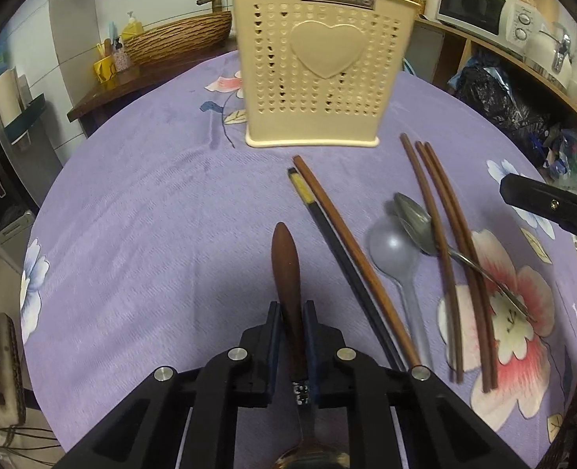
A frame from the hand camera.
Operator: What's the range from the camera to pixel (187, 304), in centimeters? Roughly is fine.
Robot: About 13 cm from the camera.
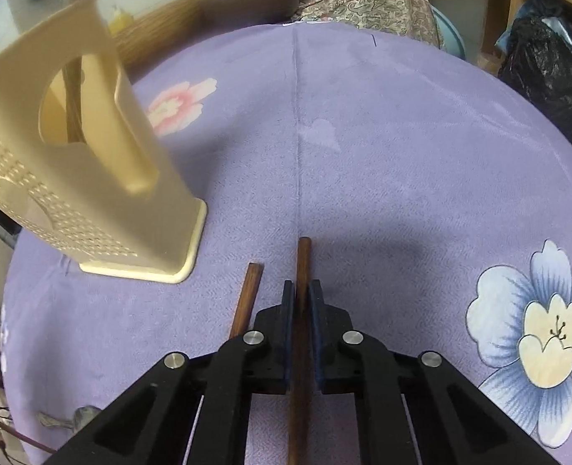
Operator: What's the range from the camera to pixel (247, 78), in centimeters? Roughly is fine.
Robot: About 26 cm from the camera.
